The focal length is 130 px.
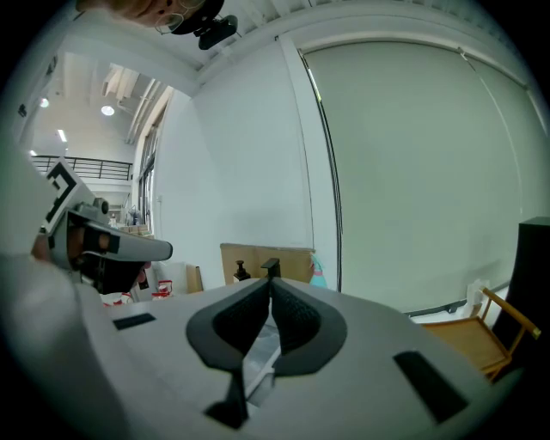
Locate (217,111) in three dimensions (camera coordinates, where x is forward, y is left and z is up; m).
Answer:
(0.831, 0.468, 0.862)

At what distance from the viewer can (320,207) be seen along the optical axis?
0.53m

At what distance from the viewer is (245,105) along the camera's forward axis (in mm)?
711

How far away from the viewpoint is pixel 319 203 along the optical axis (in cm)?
52.6

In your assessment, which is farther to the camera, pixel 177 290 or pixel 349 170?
pixel 177 290

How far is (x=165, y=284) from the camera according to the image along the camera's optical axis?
0.70 meters

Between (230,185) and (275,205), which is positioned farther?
(230,185)

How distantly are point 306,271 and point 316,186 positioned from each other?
0.37m

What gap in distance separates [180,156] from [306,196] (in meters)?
1.32

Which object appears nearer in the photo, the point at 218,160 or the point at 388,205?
the point at 388,205

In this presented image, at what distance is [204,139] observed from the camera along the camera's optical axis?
35.10 inches

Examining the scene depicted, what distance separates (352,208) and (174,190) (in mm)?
1542

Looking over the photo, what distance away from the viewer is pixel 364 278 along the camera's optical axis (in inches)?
23.94

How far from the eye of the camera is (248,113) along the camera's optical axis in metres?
0.70

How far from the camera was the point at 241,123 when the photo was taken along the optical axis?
28.62 inches

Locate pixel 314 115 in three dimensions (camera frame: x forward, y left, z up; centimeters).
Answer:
(50.8, -18.2, 48.1)

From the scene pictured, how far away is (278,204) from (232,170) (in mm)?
384

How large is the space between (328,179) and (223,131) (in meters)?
0.80

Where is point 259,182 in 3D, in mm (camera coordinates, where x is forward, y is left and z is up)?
(677, 88, 186)

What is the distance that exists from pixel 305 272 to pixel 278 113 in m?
0.84

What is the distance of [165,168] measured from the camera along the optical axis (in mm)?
1276
